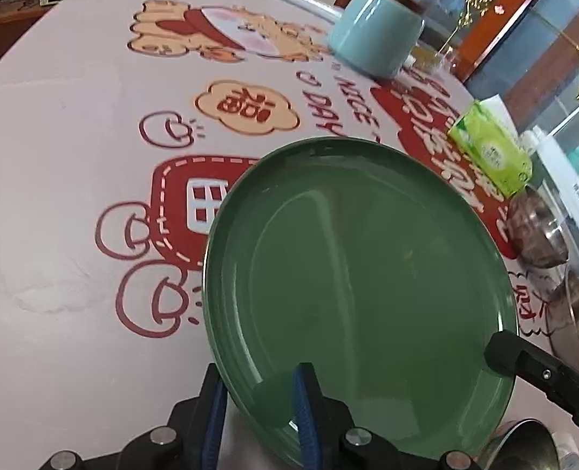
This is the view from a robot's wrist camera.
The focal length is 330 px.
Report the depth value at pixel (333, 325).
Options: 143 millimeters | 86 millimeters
143 millimeters
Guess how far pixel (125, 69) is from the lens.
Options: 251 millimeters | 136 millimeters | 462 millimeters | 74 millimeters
251 millimeters
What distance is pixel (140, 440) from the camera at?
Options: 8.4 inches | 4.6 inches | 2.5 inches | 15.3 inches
2.5 inches
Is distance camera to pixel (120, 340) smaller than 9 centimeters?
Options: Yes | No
No
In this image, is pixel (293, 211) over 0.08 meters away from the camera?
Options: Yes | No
Yes
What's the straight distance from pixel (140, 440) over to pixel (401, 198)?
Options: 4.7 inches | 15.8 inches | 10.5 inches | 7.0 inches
7.0 inches
